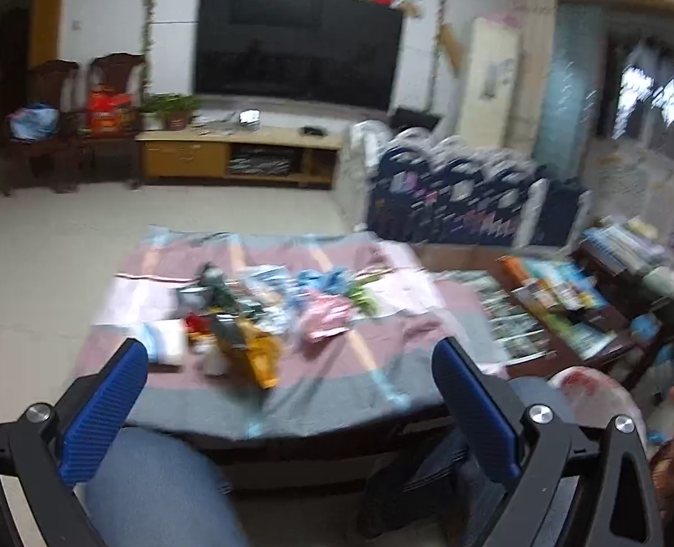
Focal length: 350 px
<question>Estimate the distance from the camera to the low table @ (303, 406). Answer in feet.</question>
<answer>1.5</answer>
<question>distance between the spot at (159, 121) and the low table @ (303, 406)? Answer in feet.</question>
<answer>7.9</answer>
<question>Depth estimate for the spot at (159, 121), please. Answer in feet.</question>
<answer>6.9</answer>
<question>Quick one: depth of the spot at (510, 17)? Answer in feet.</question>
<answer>6.8</answer>
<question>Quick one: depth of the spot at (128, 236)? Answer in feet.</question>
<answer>5.4</answer>
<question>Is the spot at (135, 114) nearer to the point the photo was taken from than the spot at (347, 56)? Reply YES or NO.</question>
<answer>YES</answer>
